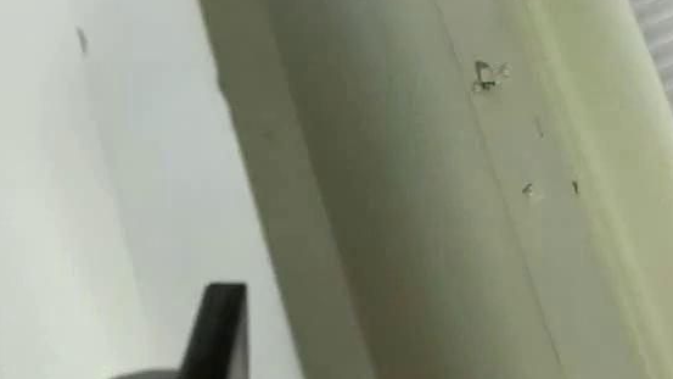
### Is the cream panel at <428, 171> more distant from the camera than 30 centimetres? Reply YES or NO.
YES.

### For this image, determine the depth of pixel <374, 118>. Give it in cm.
About 74.7 centimetres.

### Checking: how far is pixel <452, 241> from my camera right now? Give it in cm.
About 70.1 centimetres.

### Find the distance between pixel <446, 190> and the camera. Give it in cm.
About 70.7 centimetres.

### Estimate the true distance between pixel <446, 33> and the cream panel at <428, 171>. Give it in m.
About 0.109 metres.

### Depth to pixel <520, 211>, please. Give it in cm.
About 67.0 centimetres.

